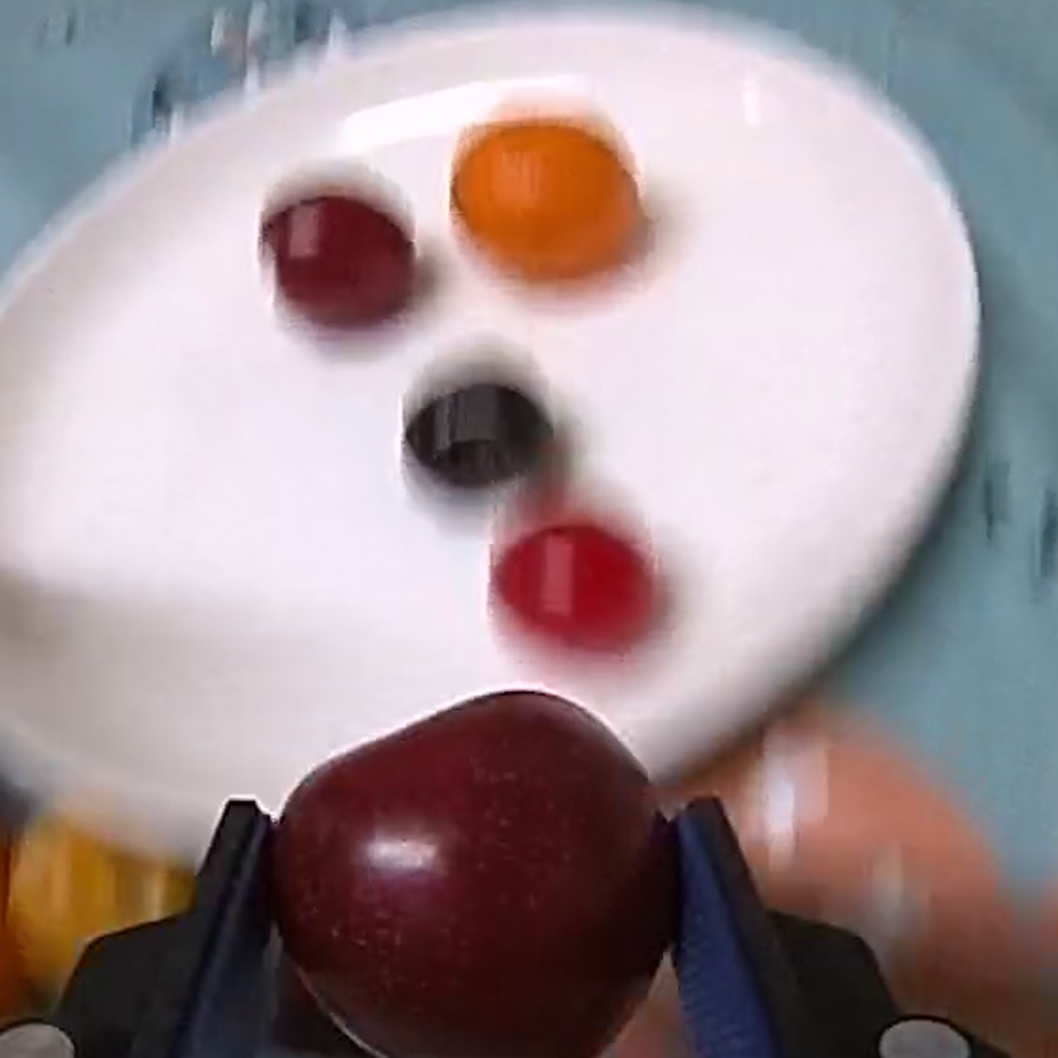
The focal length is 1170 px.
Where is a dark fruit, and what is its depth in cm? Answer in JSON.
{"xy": [480, 870], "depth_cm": 10.1}
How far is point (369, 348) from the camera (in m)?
0.296
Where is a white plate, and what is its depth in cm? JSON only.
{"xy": [187, 579], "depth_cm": 26.6}
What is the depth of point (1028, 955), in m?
0.168
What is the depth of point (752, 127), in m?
0.283
